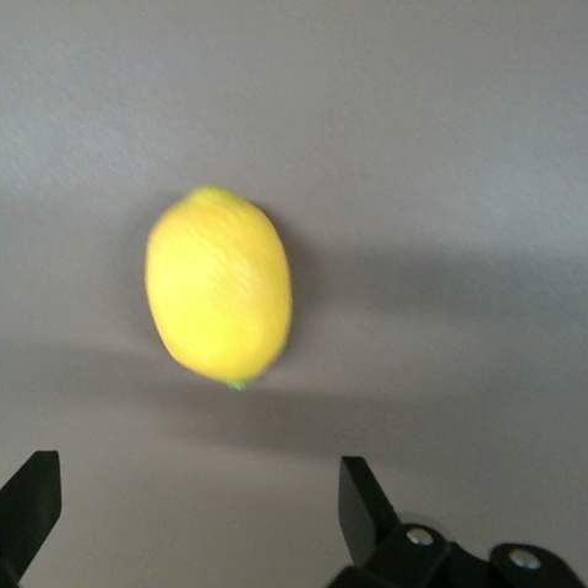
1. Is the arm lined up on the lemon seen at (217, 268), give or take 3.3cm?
no
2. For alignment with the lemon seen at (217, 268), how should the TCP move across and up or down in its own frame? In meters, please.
right 0.005m; up 0.072m
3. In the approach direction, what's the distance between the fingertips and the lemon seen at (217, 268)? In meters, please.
about 0.026m
